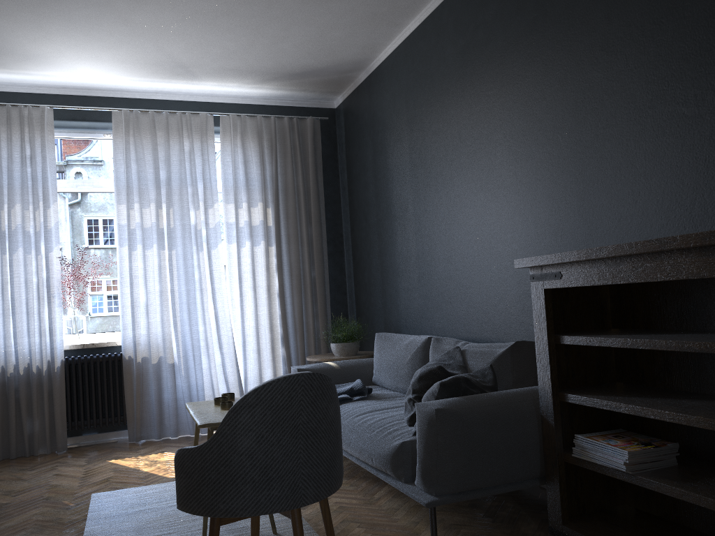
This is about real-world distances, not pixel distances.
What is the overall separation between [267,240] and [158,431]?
1865 millimetres

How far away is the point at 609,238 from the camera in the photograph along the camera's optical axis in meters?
2.75

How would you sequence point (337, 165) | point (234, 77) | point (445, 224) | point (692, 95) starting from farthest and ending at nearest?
point (337, 165), point (234, 77), point (445, 224), point (692, 95)

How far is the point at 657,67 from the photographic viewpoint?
2.46m

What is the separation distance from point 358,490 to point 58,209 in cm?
370

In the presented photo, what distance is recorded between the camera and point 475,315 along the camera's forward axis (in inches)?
151

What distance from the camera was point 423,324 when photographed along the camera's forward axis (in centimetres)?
451

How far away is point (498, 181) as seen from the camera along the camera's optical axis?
3.53 meters

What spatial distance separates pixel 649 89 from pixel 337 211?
3789 millimetres

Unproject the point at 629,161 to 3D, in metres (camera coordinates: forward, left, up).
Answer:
(2.61, -1.15, 0.49)

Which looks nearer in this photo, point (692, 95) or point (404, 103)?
point (692, 95)

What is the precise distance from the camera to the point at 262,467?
6.67 ft

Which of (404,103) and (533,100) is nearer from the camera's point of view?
(533,100)

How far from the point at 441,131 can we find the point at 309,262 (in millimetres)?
2014

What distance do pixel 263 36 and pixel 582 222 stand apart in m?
2.79

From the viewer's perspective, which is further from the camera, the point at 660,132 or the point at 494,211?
the point at 494,211

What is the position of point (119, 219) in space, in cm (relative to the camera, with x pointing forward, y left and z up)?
(516, 199, 49)

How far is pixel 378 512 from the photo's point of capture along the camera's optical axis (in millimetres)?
3026

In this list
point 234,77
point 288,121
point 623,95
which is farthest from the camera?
point 288,121

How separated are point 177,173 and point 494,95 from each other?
9.74ft

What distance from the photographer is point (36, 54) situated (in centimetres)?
453

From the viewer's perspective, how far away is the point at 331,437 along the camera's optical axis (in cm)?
220

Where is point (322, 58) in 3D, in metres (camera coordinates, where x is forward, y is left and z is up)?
(4.96, 0.28, 1.76)
